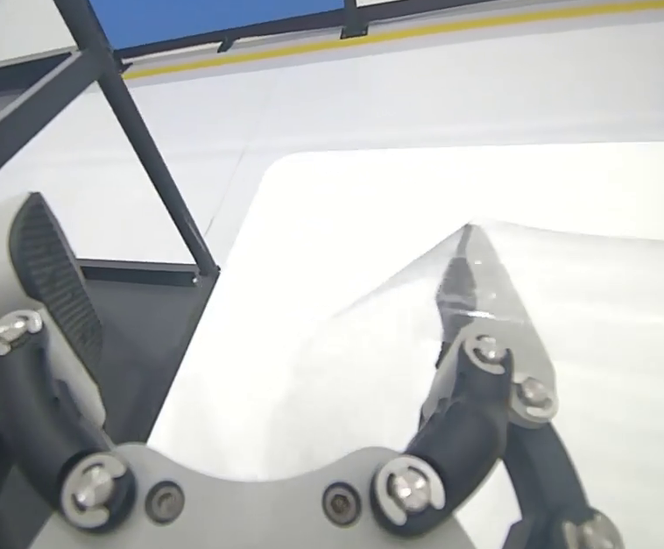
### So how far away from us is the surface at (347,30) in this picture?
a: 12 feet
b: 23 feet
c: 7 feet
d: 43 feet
c: 7 feet

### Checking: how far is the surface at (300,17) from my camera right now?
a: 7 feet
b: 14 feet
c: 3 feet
a: 7 feet

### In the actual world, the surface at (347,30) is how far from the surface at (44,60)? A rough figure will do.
7 feet

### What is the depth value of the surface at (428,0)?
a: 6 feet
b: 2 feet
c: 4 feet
a: 6 feet

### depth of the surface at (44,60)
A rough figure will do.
1 foot

